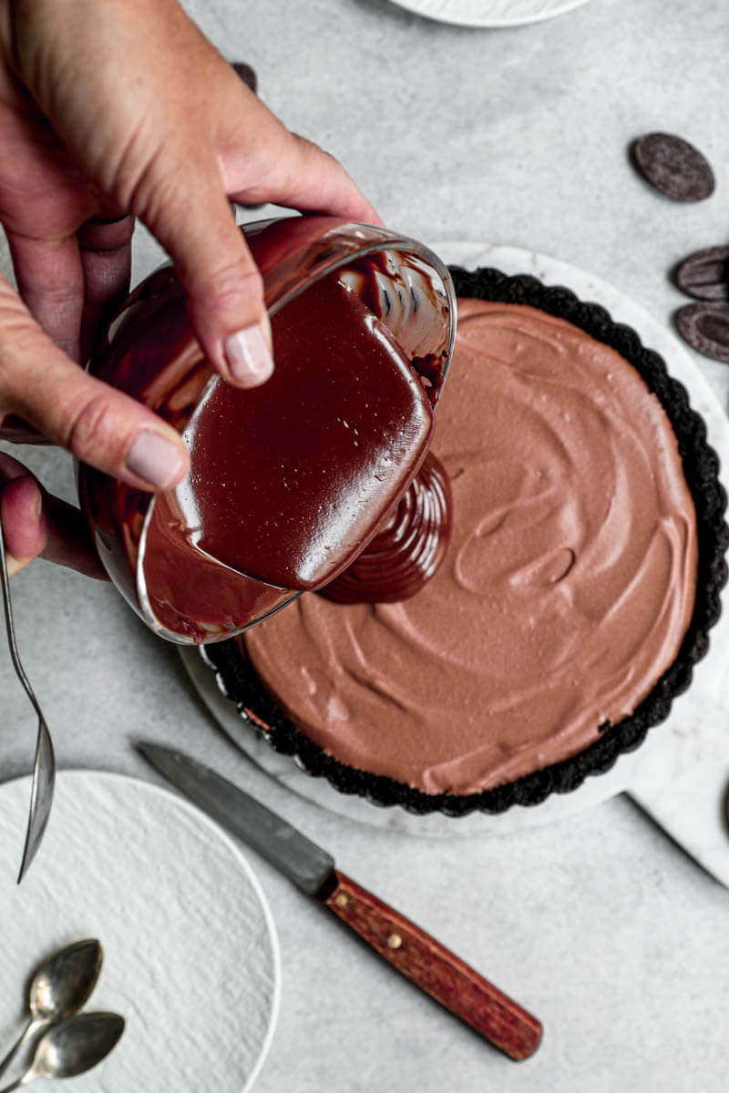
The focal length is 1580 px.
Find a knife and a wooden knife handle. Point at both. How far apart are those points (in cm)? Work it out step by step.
Knife: at (354, 906), depth ≈ 66.9 cm
Wooden knife handle: at (435, 968), depth ≈ 66.8 cm
Gap in the image plane ≈ 4.3 cm
Depth gap = 66.9 - 66.8 = 0.1 cm
Total distance = √(gap in the image plane² + depth gap²) = √(4.3² + 0.1²) = 4.3 cm
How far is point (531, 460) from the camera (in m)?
0.645
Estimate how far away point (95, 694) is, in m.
0.700
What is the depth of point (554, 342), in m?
0.648
